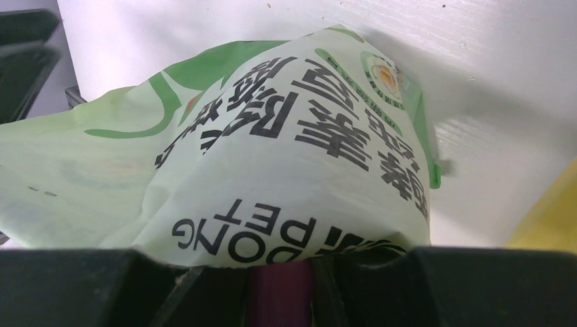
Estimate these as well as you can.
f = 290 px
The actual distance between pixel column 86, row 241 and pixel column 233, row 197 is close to 84 mm.
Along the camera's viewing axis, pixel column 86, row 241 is 119 mm out.
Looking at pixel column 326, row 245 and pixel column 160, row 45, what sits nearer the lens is pixel column 326, row 245.
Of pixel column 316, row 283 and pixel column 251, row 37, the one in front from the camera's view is pixel column 316, row 283.
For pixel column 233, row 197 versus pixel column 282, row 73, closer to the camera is pixel column 233, row 197.
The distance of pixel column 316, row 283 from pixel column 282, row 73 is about 71 mm.
